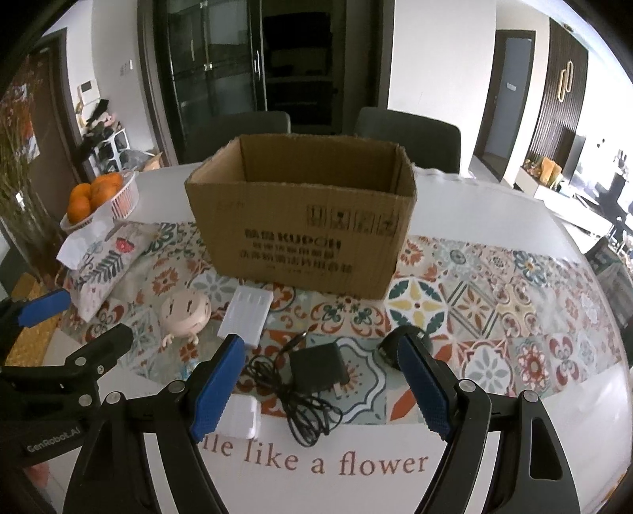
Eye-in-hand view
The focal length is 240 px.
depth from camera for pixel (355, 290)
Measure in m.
0.295 m

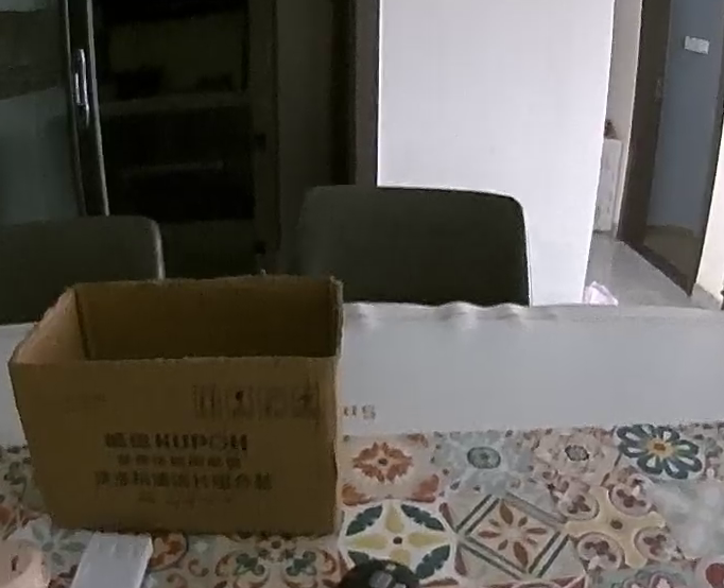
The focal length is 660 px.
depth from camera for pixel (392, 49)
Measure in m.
1.525 m

